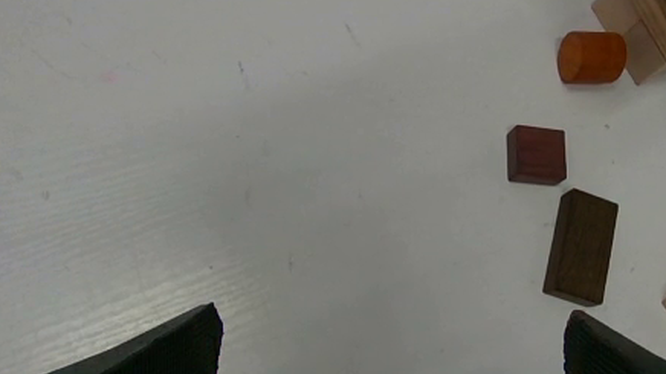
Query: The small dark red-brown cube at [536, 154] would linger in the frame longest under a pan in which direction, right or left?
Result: right
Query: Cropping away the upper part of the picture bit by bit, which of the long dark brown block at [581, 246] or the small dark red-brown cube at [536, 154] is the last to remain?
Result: the long dark brown block
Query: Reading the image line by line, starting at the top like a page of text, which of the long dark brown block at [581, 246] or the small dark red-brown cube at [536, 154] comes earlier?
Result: the small dark red-brown cube
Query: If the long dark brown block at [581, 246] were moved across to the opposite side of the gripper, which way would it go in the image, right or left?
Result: left
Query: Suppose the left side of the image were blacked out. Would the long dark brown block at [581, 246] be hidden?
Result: no
